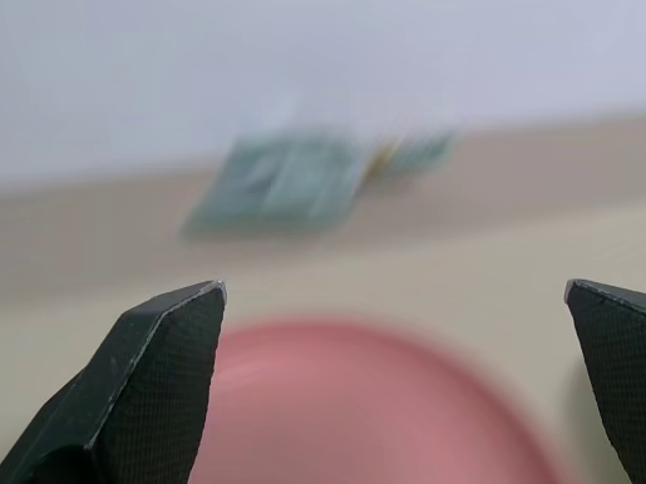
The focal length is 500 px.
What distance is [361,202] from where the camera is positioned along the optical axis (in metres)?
0.405

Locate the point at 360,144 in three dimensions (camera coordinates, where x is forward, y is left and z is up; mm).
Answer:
(480, -37, 94)

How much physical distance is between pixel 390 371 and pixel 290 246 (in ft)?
0.468

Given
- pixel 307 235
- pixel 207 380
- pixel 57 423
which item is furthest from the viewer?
pixel 307 235

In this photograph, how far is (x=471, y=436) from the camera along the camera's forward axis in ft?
0.662

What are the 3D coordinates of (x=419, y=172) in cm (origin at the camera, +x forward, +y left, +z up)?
(44.9, -8.8, 6.3)

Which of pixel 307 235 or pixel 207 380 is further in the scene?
pixel 307 235

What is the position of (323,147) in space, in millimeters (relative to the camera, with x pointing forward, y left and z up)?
(453, -1, 86)

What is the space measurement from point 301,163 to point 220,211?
0.290 ft

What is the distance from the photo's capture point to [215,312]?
0.097m

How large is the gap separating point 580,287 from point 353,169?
33.9 centimetres

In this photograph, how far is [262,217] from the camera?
0.368 meters

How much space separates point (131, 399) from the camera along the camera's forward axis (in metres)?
0.064

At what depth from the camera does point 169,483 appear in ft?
0.234

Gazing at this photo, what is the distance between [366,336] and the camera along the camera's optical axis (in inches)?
10.12

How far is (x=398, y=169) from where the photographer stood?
435 mm

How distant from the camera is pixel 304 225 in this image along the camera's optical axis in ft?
1.225

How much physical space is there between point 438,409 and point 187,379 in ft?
0.531

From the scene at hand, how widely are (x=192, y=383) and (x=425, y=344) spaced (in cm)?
18.7

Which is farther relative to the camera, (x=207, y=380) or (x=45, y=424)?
(x=207, y=380)

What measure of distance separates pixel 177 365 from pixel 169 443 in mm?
11

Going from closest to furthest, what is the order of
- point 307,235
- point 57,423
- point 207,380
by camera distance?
point 57,423
point 207,380
point 307,235
